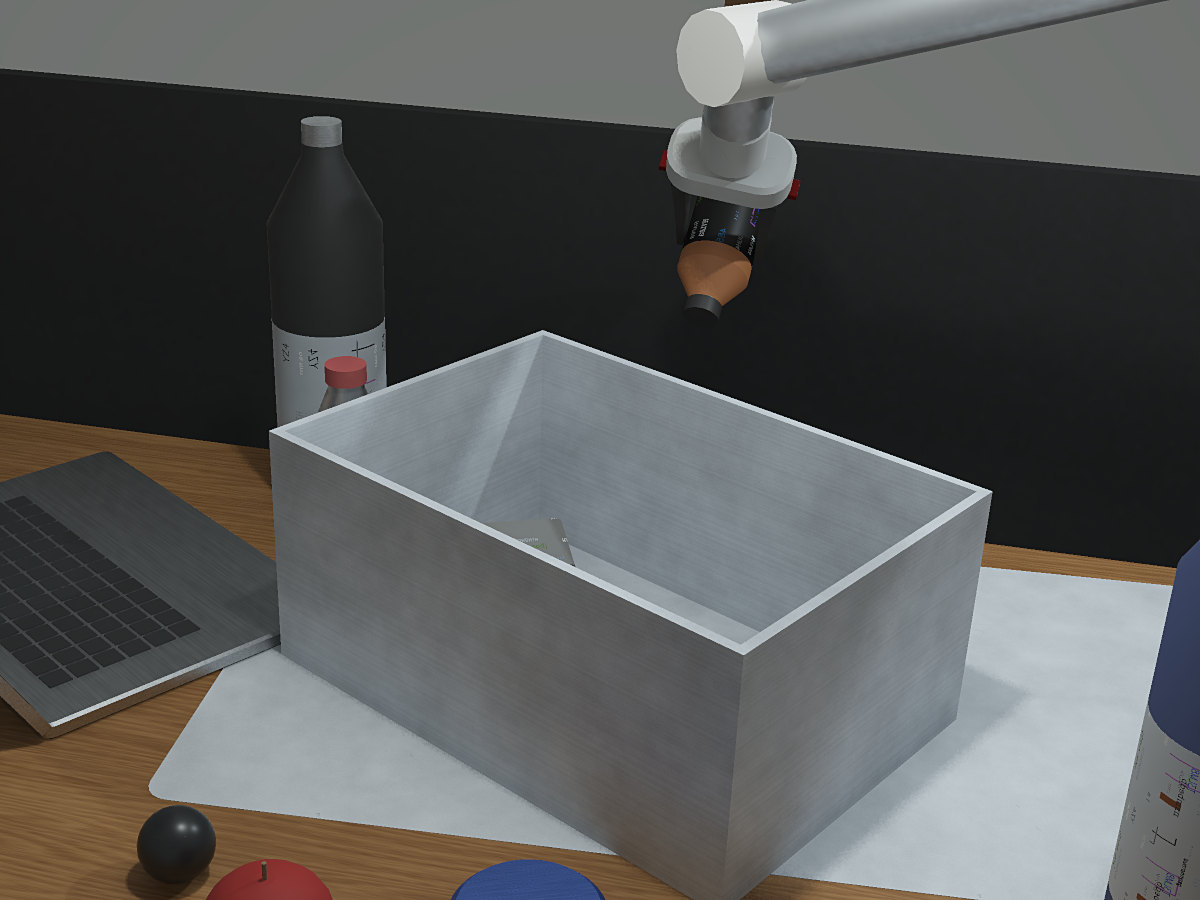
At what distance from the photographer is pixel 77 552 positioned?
47.17 inches

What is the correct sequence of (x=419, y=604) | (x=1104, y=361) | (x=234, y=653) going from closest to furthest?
(x=419, y=604), (x=234, y=653), (x=1104, y=361)

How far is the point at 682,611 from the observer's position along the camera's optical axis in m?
1.172

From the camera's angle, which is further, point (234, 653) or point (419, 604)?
point (234, 653)

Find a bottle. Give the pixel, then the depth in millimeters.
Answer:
[324,274], 1202 millimeters

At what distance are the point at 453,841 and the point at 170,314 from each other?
2.814ft

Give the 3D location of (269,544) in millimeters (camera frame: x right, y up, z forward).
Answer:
(-257, -74, 1247)

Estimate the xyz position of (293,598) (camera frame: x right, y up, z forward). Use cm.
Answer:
(-20.6, -10.0, 107.5)

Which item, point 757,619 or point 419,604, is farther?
point 757,619

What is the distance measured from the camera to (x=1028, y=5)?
0.975m

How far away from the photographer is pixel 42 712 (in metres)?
1.014

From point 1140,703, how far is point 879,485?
0.244 metres

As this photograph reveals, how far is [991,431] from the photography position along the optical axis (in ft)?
4.896

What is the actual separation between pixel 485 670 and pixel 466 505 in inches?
10.13

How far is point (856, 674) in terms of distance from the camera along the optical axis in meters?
0.924

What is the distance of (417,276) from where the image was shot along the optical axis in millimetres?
1551

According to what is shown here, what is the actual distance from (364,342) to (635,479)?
0.786 ft

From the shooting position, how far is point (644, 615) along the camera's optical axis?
33.57 inches
